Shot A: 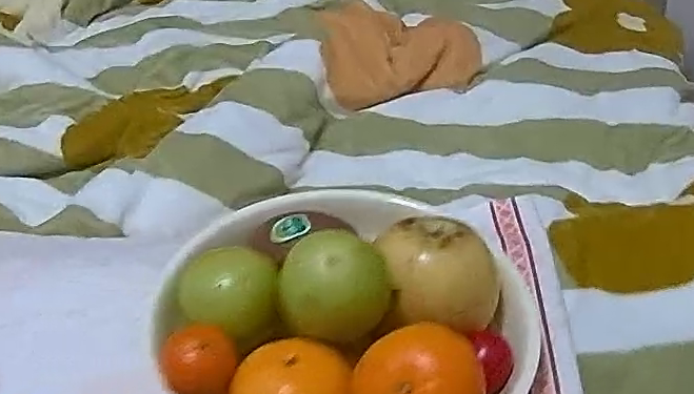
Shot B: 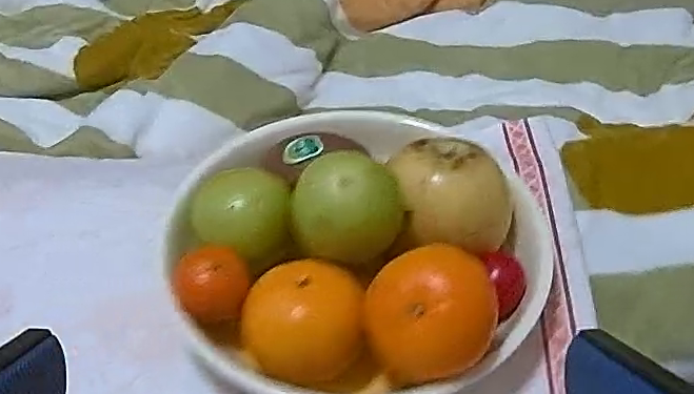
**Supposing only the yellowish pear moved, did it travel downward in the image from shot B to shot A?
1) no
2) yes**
2) yes

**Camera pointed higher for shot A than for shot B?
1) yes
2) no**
1) yes

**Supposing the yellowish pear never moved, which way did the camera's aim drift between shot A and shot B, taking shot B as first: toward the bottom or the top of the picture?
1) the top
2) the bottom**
1) the top

